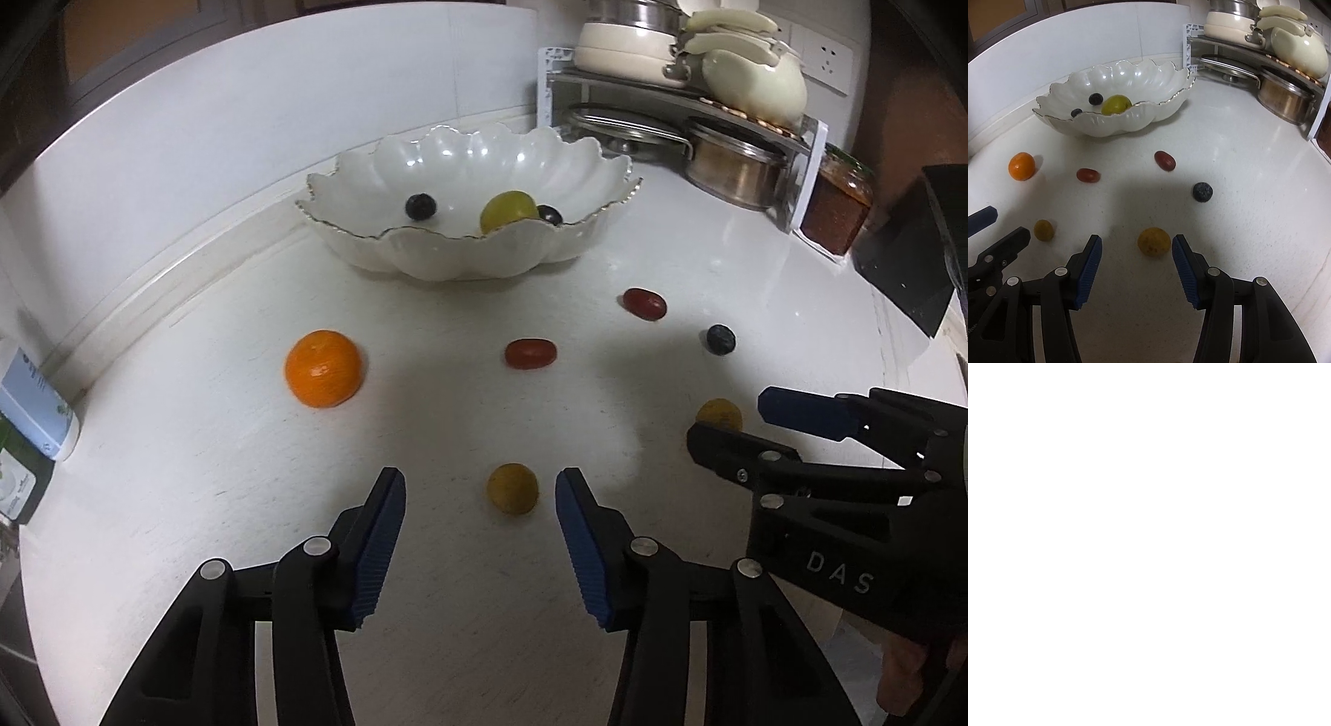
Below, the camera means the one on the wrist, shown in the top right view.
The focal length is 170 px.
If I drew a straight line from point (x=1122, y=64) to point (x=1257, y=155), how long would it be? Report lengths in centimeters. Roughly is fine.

~35cm

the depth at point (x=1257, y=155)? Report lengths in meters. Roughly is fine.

~0.22m

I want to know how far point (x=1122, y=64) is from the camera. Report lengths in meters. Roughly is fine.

~0.34m

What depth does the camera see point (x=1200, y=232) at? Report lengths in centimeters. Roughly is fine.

~16cm

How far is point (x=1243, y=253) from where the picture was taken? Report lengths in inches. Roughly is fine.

~5in

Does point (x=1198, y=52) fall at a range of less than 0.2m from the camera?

no

